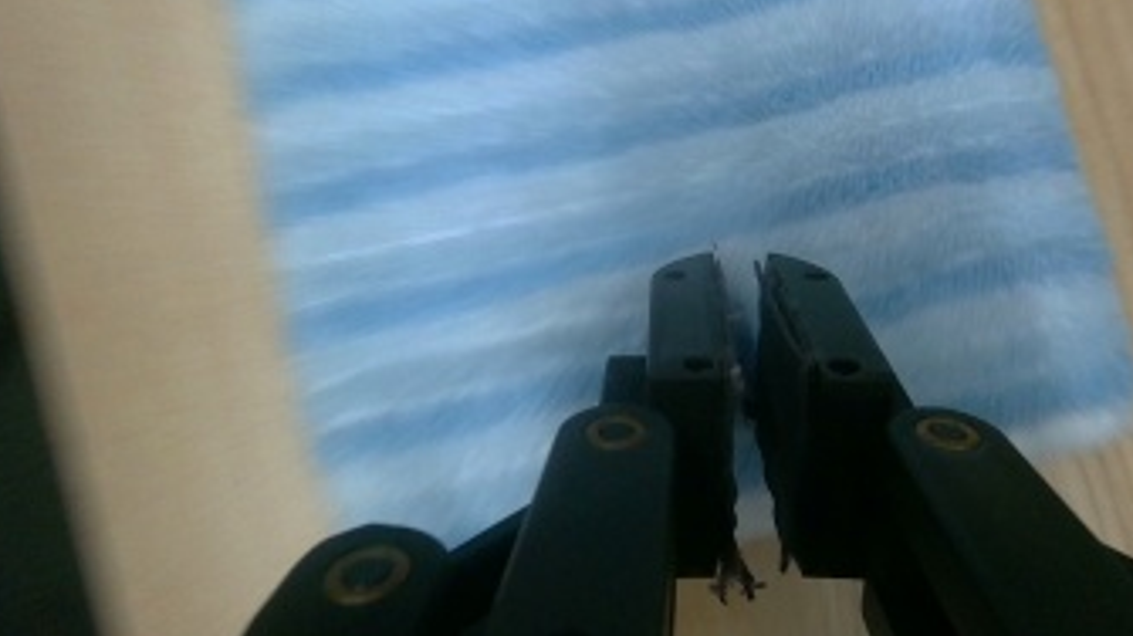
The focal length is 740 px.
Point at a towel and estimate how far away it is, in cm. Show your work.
Position in the image: (661, 137)
Endpoints: (271, 221), (1061, 105)
Span in pixels = √((1061 - 271)² + (221 - 105)²) = 798 px
Actual span ≈ 15.7 cm
Depth = focal length × actual span / span in pixels = 740 × 15.7 / 798 = 14.6 cm
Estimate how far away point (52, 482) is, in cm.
12.7
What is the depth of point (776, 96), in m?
0.146
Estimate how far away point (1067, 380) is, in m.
0.147
